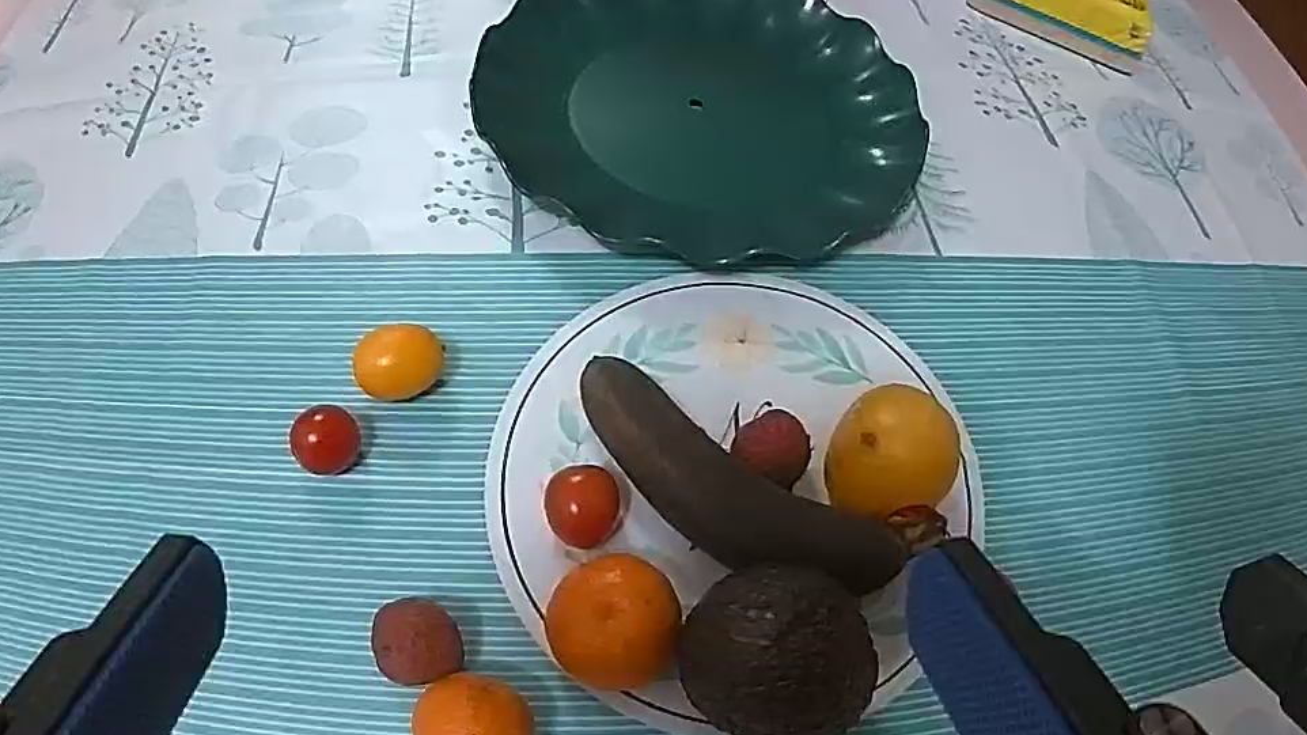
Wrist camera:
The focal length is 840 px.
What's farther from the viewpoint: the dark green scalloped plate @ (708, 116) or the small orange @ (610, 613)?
dark green scalloped plate
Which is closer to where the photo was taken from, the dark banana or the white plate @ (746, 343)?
dark banana
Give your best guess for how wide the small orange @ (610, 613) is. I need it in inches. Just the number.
1.7
